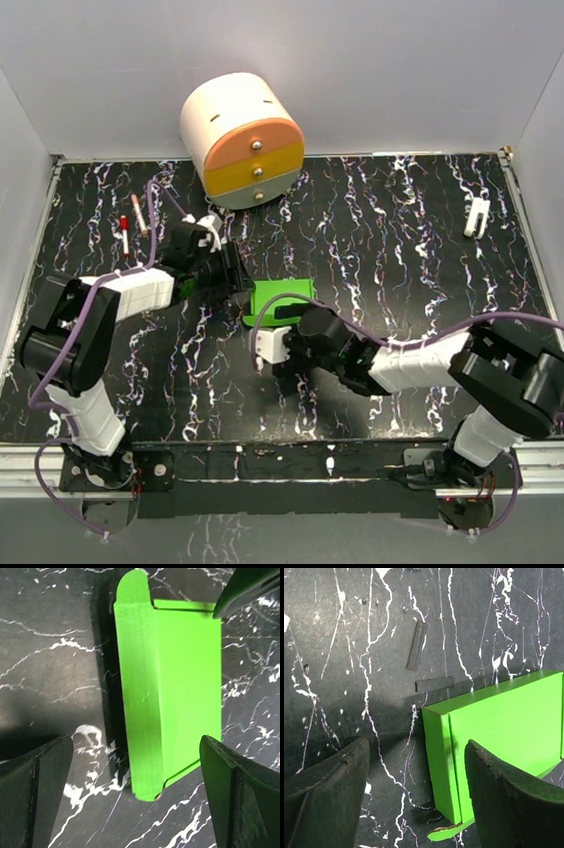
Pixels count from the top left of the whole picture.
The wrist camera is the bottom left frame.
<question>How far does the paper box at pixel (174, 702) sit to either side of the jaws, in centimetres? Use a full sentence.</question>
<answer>Centering the tool tip on the paper box at pixel (174, 702) calls for a sideways translation of 2.7 centimetres right.</answer>
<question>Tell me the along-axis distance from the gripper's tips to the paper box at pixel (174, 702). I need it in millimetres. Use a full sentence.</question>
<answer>Looking down the gripper's axis, the fingertips are behind the paper box at pixel (174, 702) by 33 millimetres.</answer>
